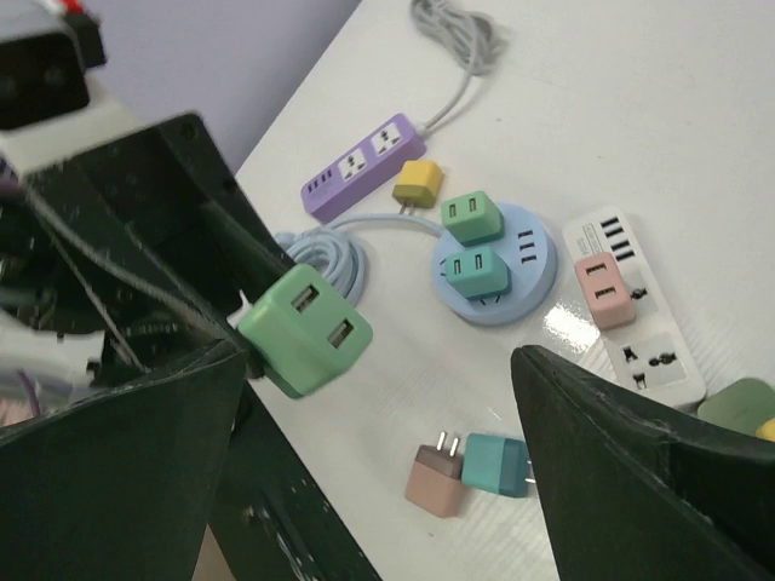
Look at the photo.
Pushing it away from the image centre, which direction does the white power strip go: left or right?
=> right
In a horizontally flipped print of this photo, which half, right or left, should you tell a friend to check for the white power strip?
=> left
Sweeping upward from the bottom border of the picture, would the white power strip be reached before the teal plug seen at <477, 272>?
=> yes
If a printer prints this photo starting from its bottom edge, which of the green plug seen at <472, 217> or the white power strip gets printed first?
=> the white power strip
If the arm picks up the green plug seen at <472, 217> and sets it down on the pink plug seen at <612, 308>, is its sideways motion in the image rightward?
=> yes
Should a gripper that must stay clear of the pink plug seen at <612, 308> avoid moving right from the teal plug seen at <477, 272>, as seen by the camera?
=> yes
